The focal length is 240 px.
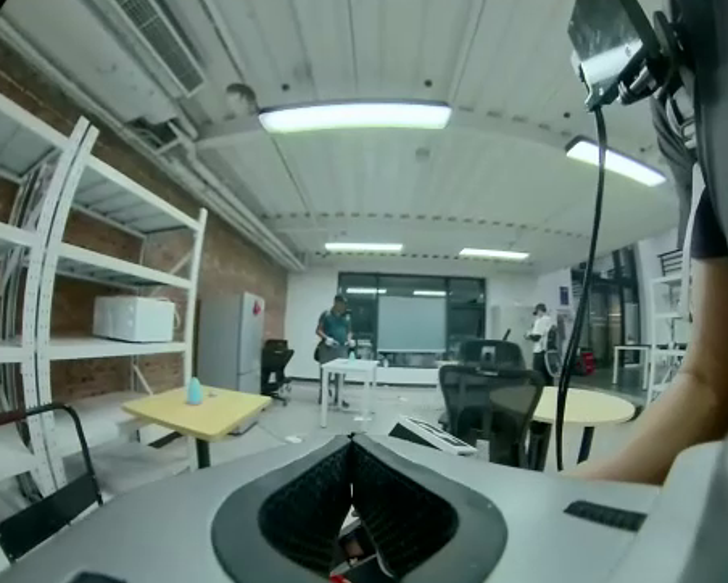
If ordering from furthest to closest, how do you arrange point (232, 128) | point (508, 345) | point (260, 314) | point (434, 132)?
point (260, 314) → point (434, 132) → point (232, 128) → point (508, 345)

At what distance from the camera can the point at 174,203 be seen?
199.2 cm

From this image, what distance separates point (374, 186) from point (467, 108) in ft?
4.688

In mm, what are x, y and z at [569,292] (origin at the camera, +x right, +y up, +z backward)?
(5115, 93, -5175)

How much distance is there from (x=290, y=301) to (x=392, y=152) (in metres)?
3.890

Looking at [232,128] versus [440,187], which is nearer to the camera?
[232,128]

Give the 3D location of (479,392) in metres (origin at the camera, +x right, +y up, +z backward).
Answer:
(0.584, -0.493, -1.108)

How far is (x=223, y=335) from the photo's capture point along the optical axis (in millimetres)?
2269

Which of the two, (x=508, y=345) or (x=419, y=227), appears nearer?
(x=508, y=345)

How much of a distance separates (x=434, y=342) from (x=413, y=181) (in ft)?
11.379

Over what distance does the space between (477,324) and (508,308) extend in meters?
0.742

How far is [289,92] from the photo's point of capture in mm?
1564

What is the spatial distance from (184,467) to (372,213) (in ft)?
12.024

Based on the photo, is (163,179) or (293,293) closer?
(163,179)

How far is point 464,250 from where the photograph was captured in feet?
12.835

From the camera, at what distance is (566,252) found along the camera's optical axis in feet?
13.907

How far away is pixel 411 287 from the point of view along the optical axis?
5.303 m

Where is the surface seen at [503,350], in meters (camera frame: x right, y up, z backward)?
(0.673, -0.270, -1.076)

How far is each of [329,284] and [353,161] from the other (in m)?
3.173

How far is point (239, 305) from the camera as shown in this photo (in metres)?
2.331

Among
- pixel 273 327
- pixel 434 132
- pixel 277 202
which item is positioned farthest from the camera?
pixel 273 327

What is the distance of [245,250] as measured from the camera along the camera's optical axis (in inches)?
139.51

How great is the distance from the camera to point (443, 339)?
5.124 metres
